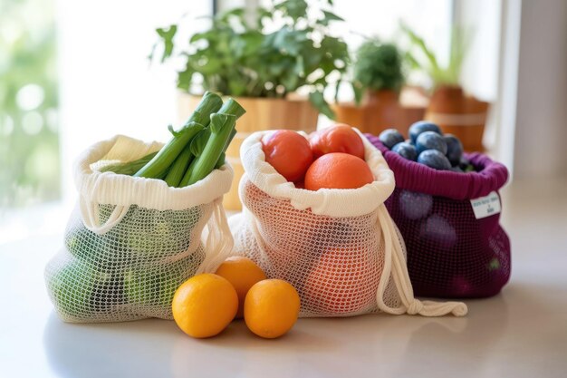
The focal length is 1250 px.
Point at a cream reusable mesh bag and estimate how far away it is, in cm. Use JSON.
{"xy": [327, 240], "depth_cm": 134.8}
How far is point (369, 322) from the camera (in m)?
1.385
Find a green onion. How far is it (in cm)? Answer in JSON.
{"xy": [182, 137], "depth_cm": 134.4}
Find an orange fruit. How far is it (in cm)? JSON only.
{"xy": [342, 282], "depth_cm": 135.2}
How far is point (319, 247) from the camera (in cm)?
135.2
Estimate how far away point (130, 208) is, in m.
1.301
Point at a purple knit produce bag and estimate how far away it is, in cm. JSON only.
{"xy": [449, 227], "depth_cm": 145.7}
